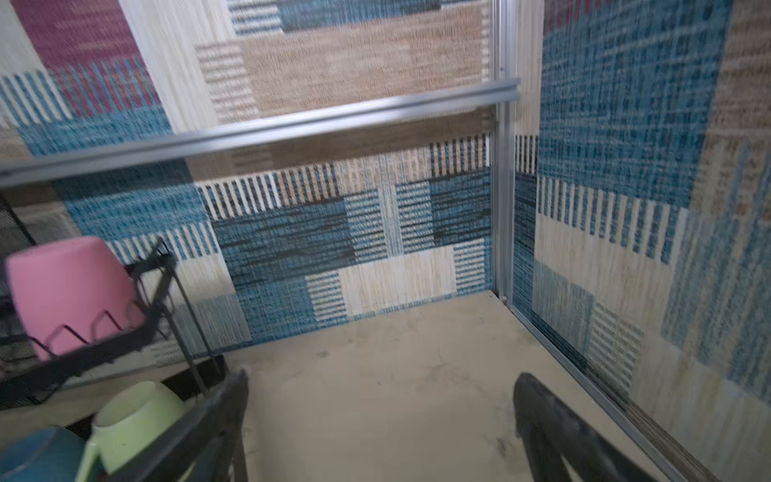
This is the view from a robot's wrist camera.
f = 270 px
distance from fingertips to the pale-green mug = 13.8 inches
